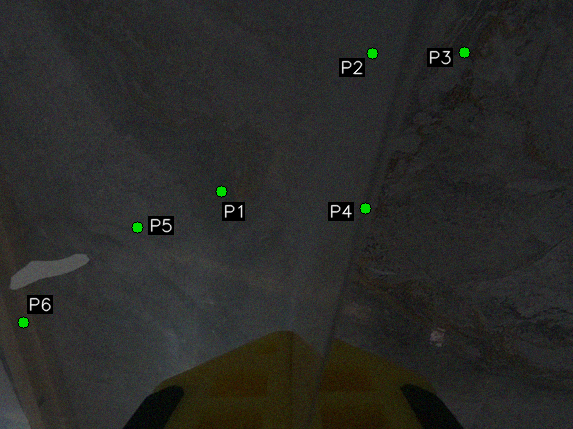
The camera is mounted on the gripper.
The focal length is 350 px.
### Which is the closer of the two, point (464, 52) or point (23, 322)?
point (464, 52)

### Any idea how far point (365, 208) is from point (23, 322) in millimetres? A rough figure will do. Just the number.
216

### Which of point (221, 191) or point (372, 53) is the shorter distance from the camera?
point (372, 53)

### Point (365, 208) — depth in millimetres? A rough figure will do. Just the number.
128

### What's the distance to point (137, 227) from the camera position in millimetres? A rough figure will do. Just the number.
167

